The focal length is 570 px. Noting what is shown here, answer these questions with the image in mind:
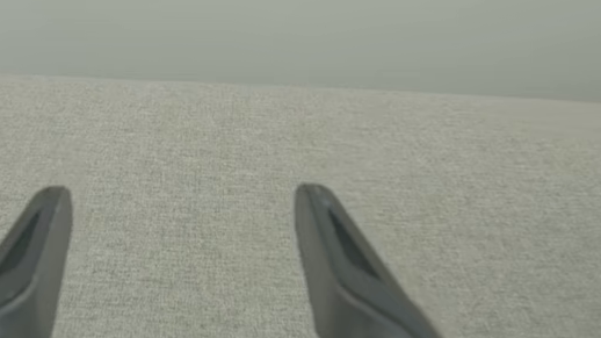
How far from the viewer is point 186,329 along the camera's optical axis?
209 millimetres

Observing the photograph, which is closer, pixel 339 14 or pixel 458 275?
pixel 458 275

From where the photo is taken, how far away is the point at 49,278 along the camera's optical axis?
7.9 cm

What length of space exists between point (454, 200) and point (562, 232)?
0.154 feet

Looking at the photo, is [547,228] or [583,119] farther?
[583,119]

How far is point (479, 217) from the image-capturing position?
11.47 inches

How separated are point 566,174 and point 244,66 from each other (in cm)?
36.9

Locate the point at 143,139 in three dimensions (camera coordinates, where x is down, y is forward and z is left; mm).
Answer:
(-17, 310, 87)

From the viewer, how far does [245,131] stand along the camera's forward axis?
1.087 feet

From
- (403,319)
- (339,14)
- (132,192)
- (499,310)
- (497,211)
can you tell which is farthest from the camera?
(339,14)

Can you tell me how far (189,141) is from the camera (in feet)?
1.029

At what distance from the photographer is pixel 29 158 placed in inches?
11.01

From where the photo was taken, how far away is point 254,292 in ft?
0.751

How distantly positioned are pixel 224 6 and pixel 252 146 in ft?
1.035

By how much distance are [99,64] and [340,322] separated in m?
0.594

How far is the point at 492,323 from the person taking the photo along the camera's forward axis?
0.238 meters

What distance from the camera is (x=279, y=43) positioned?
61.4 centimetres

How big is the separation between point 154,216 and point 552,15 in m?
0.507

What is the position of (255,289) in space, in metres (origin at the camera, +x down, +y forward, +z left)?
(0.048, 0.230, 0.018)

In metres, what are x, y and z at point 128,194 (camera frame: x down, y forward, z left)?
(0.012, 0.266, 0.083)

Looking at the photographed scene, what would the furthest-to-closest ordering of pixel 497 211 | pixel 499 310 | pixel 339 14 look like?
1. pixel 339 14
2. pixel 497 211
3. pixel 499 310

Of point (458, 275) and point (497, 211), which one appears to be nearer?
point (458, 275)

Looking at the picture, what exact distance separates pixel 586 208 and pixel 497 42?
1.171 feet
